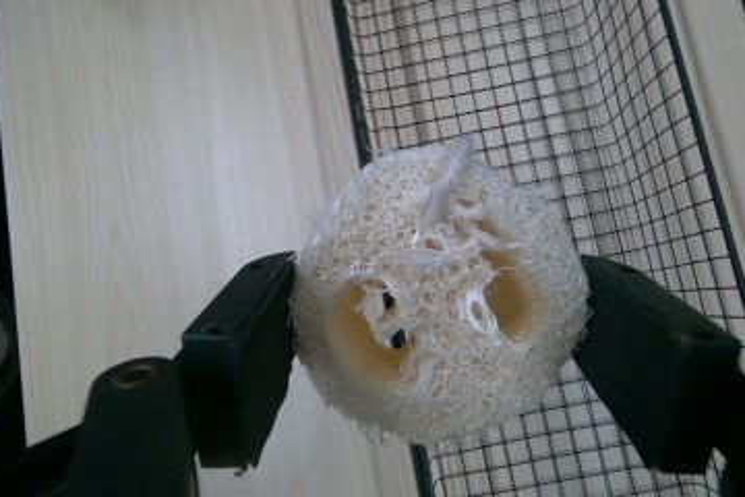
Find the distance between the pale round loofah sponge at pixel x=437, y=259 and the camera. -> approx. 7.4 cm
6 cm: is the pale round loofah sponge at pixel x=437, y=259 wider than that? -> no
